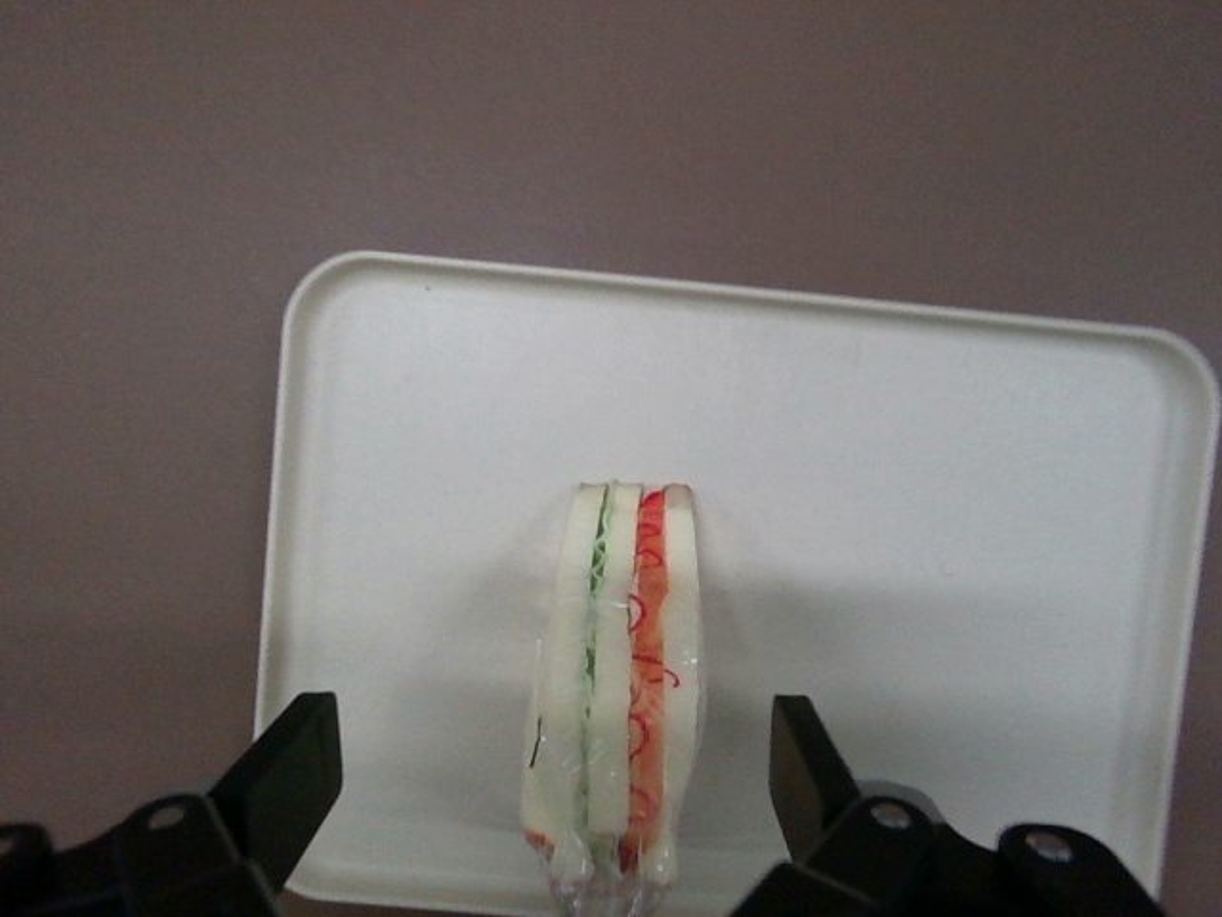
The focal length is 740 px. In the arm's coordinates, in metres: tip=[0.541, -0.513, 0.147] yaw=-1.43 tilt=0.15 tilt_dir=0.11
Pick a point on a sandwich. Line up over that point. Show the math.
Sandwich: pixel (623, 667)
Where the gripper would land: (579, 611)
Gap right in the image ≈ 0.015 m
Gap up in the image ≈ -0.016 m
Image right, in the arm's axes = (cos(yaw), sin(yaw)) = (cos(-1.43), sin(-1.43)) = (0.140, -0.990)
Image up, in the arm's axes = (-sin(yaw), cos(yaw)) = (0.990, 0.140)
Move = gap right * image right + gap up * image up = 0.015 * (0.140, -0.990) + (-0.016) * (0.990, 0.140) = (-0.014, -0.017) m
Goal = tip + move = (0.541, -0.513) + (-0.014, -0.017) = (0.527, -0.530) m
Length of the move = sqrt((-0.014)^2 + (-0.017)^2) = 0.022 m
Lined up before the move (within 0.02 m)? 0.022 >= 0.02, so no
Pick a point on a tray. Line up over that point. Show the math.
Tray: pixel (957, 480)
Where the gripper would land: (579, 611)
Gap right in the image ≈ 0.157 m
Gap up in the image ≈ 0.043 m
Image right, in the arm's axes = (cos(yaw), sin(yaw)) = (cos(-1.43), sin(-1.43)) = (0.140, -0.990)
Image up, in the arm's axes = (-sin(yaw), cos(yaw)) = (0.990, 0.140)
Move = gap right * image right + gap up * image up = 0.157 * (0.140, -0.990) + 0.043 * (0.990, 0.140) = (0.065, -0.149) m
Goal = tip + move = (0.541, -0.513) + (0.065, -0.149) = (0.606, -0.662) m
Length of the move = sqrt(0.065^2 + (-0.149)^2) = 0.163 m
Lined up before the move (within 0.02 m)? 0.163 >= 0.02, so no
